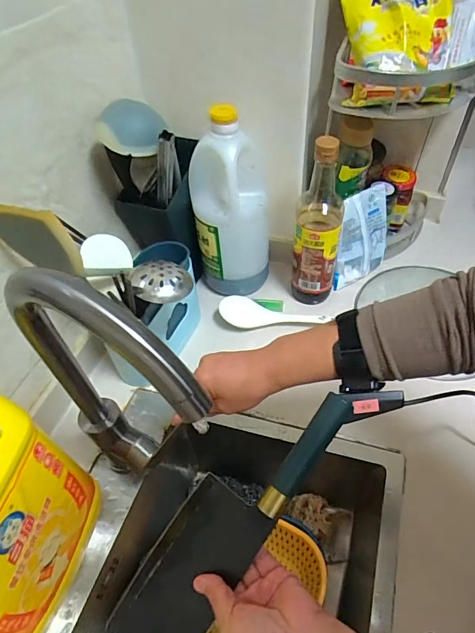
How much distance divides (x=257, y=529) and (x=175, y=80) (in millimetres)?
680

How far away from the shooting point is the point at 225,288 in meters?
0.750

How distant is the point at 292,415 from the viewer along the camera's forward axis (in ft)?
1.885

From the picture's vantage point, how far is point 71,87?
53.2 cm

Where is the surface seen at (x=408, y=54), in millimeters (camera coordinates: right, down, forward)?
(235, -352, 564)

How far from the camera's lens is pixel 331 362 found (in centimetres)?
37.4

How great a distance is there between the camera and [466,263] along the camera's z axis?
3.391 feet

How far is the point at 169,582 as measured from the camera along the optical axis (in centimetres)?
34.9

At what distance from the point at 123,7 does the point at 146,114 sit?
177mm

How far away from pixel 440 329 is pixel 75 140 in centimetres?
49.4

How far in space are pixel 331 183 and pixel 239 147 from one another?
14.2 cm

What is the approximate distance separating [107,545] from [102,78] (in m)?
0.587

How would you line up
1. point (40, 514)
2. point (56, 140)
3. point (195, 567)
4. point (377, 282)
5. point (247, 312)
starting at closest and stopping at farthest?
point (195, 567) → point (40, 514) → point (56, 140) → point (247, 312) → point (377, 282)

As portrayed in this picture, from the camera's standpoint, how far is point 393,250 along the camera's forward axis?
0.824m

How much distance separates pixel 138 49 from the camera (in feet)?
2.184

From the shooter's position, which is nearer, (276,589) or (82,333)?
(276,589)

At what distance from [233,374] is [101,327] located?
186 millimetres

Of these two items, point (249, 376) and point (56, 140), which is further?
point (56, 140)

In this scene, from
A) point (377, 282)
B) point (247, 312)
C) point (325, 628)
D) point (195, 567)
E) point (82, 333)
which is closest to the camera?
point (325, 628)

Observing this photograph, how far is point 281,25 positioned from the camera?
59.0 cm

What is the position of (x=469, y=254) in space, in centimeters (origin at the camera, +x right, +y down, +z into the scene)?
(61.2, -15.8, 102.3)

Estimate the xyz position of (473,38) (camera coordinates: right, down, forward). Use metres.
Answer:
(0.364, -0.420, 0.626)

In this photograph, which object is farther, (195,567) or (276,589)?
(195,567)
